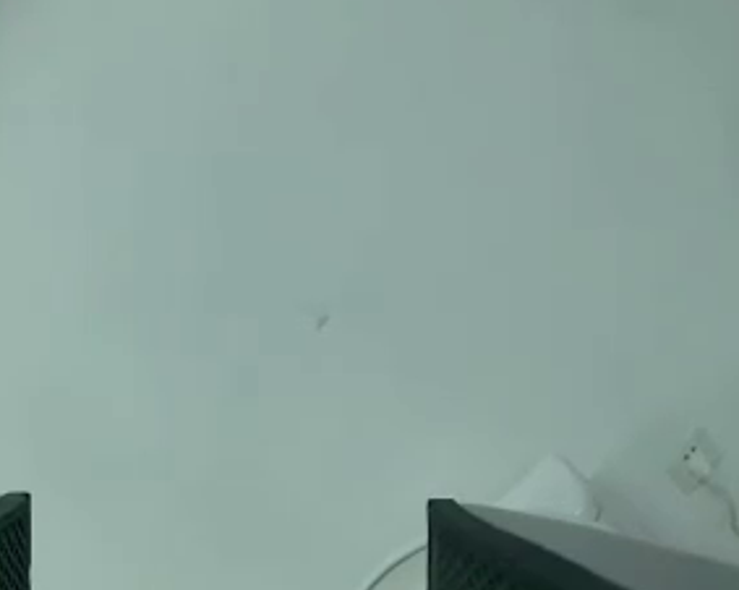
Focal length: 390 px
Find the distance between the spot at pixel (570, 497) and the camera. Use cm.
43.4 centimeters.
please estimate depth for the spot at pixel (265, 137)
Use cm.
57.7 centimeters.
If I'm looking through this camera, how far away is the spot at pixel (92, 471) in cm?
62.8 centimeters.
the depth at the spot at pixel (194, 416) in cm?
60.4 centimeters.
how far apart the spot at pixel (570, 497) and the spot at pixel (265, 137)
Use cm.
62.5 centimeters.
